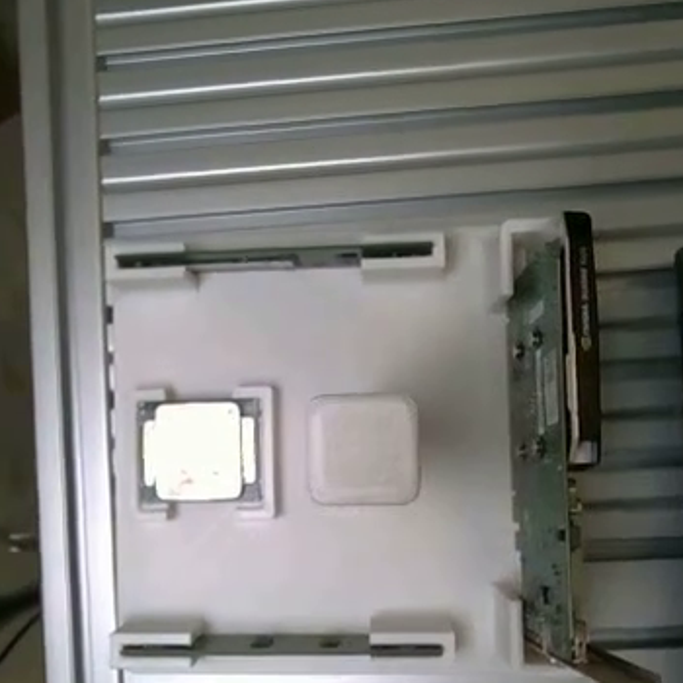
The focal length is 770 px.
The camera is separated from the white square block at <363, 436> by 197mm.
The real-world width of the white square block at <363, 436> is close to 28mm.
